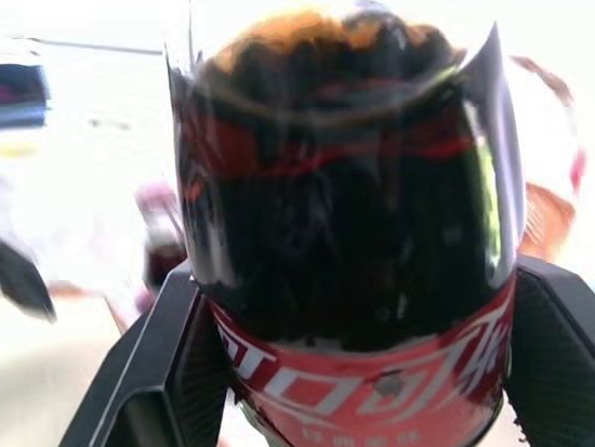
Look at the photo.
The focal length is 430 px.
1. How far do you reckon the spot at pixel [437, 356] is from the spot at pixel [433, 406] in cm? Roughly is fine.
1 cm
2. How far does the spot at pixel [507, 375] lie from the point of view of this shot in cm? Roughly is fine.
7 cm
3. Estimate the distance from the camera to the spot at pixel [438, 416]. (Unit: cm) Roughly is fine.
6 cm
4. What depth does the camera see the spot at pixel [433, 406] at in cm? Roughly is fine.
6 cm
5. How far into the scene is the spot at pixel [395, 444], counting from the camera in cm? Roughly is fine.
6 cm
